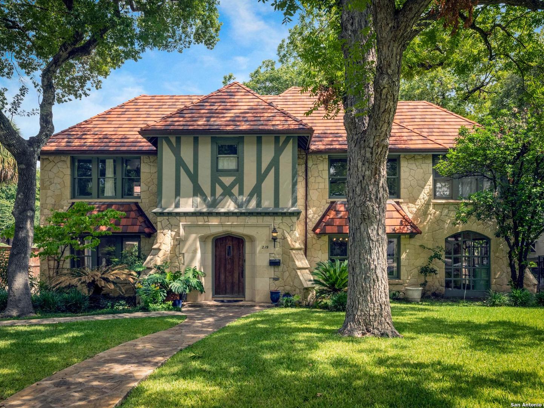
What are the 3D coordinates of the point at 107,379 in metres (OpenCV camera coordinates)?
(-2.13, 2.26, 5.18)

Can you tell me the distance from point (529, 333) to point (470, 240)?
812 cm

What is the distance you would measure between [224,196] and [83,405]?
9644 mm

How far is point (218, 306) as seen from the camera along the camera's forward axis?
12865 mm

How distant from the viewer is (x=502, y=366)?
17.2 feet

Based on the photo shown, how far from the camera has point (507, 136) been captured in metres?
12.7

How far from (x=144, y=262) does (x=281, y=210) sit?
16.7 feet

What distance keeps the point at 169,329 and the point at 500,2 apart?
8851mm

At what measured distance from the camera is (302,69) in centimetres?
2234

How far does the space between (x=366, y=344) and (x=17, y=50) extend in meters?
14.0

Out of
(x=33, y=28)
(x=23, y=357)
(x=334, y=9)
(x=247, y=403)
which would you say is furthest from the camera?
(x=33, y=28)

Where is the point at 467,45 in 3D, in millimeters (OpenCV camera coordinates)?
(6050, -4906, 12623)

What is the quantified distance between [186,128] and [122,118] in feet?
16.0

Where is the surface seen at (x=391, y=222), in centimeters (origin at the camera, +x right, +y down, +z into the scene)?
(415, 65, 1410)

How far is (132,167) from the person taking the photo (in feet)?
50.4

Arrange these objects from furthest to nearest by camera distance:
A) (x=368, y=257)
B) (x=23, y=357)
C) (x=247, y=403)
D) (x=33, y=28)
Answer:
(x=33, y=28) → (x=368, y=257) → (x=23, y=357) → (x=247, y=403)

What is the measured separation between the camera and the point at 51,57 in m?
14.2

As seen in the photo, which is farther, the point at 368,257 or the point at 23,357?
the point at 368,257

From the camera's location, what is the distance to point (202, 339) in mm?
7523

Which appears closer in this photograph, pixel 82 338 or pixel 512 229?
pixel 82 338

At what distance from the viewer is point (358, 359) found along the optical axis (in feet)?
18.6

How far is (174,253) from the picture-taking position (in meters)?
13.5

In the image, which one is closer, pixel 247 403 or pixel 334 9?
pixel 247 403
